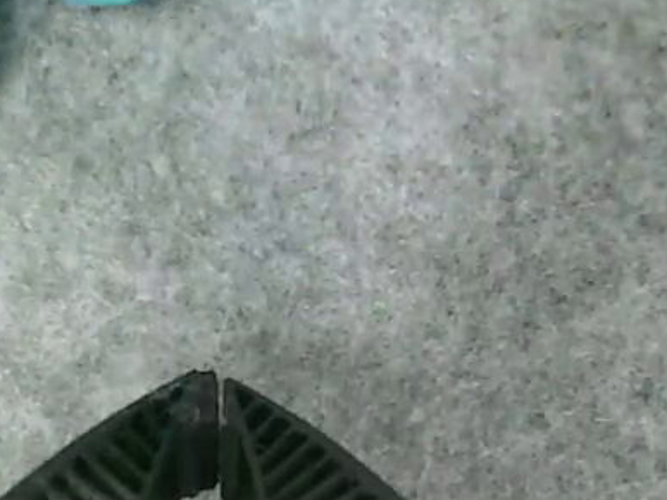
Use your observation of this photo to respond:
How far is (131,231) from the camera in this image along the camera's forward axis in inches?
5.46

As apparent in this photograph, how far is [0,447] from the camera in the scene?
0.131 meters

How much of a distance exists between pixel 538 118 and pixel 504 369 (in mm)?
48

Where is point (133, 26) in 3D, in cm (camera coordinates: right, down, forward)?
(-3.7, -4.2, 14.3)

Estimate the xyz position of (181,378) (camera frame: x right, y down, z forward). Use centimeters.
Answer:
(-2.4, 2.1, 12.3)

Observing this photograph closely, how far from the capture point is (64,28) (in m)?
0.142

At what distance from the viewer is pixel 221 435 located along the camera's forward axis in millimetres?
115

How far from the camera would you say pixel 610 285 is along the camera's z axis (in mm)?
149

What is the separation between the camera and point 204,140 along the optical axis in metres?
0.142

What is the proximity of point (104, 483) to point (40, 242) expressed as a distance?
0.056 m

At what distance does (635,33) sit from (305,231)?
0.243ft

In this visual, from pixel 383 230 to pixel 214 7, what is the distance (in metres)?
0.052

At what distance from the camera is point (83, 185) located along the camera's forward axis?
5.45 inches

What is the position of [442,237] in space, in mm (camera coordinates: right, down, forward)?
(20, -2, 146)

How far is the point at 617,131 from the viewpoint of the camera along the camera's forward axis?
0.152 meters

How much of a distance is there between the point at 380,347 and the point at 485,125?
0.046m

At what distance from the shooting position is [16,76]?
0.139 meters
